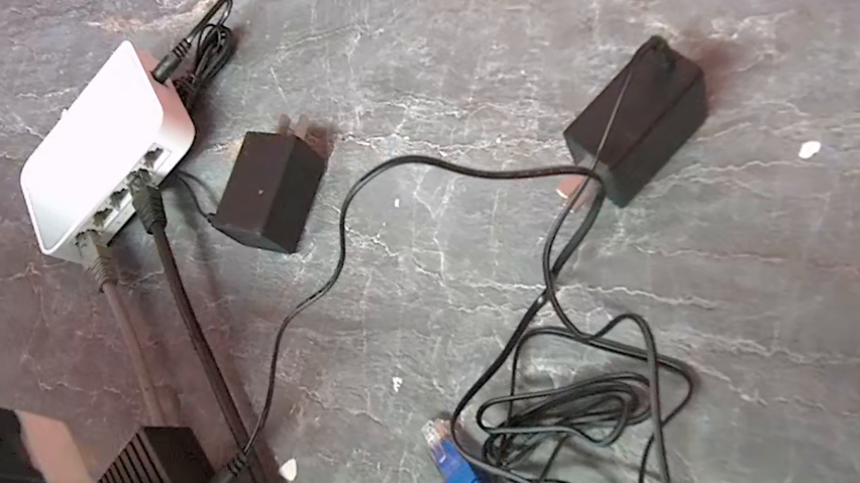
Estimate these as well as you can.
Operator: Would the black pronged adapter appear on the left or right if this photo were shown unmirrored?
Robot: Left.
Operator: Project the centers of the black pronged adapter and the blue plug onto the image's horizontal axis. Which end of the resulting interval, left or right, comes from the blue plug?
Robot: Right.
Operator: Which way, right or left, should the view swing so the shot moves off the white switch and onto the blue plug?
Robot: Right.
Operator: To slide the white switch toward the centre of the photo, which side of it should I push, right or left?
Robot: Left.
